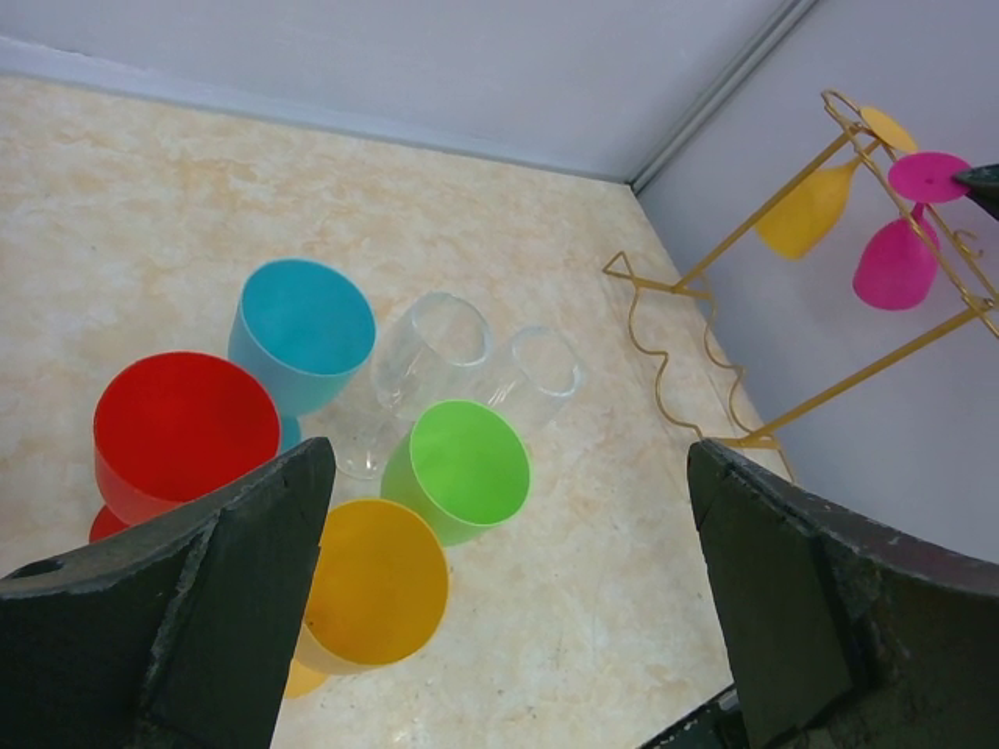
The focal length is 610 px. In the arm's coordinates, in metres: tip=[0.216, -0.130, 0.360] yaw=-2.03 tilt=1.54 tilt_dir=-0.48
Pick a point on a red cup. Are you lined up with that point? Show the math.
Red cup: at (184, 422)
Where the gripper would land if lowered straight down: (253, 693)
Offset right in the image ≈ -0.087 m
Offset up in the image ≈ 0.110 m
Image right, in the arm's axes = (cos(yaw), sin(yaw)) = (cos(-2.03), sin(-2.03)) = (-0.443, -0.896)
Image up, in the arm's axes = (-sin(yaw), cos(yaw)) = (0.896, -0.443)
Move = offset right × image right + offset up × image up = -0.087 × (-0.443, -0.896) + 0.110 × (0.896, -0.443) = (0.137, 0.029) m
New position = tip + move = (0.216, -0.130) + (0.137, 0.029) = (0.353, -0.101) m
Length of the move = √(0.137² + 0.029²) = 0.140 m
Lined up (within 0.02 m)? 0.140 ≥ 0.02, so no
